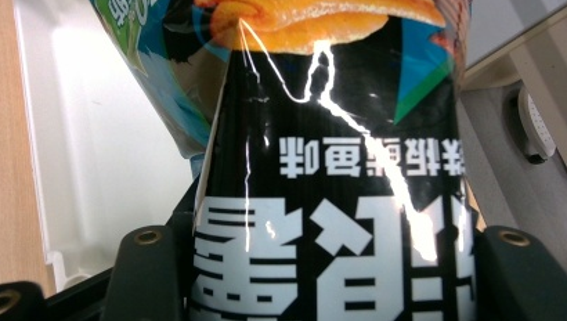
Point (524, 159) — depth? About 1558 mm from the camera.
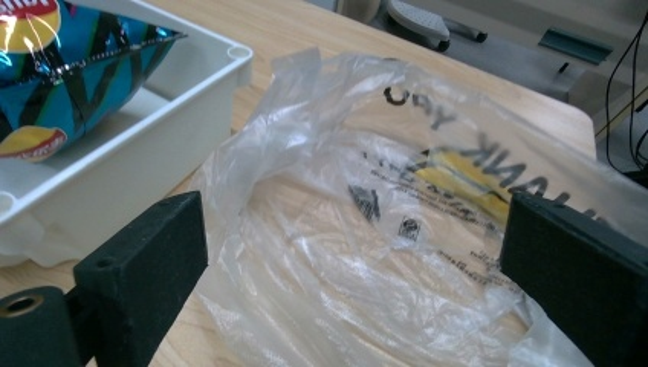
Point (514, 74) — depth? About 1757 mm from the camera.
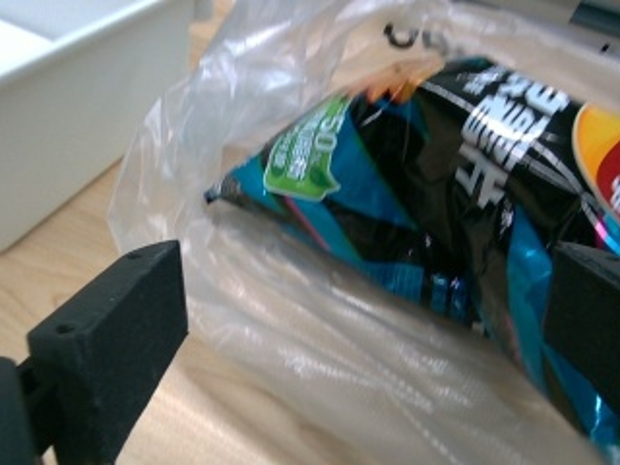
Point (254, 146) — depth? About 201 mm from the camera.
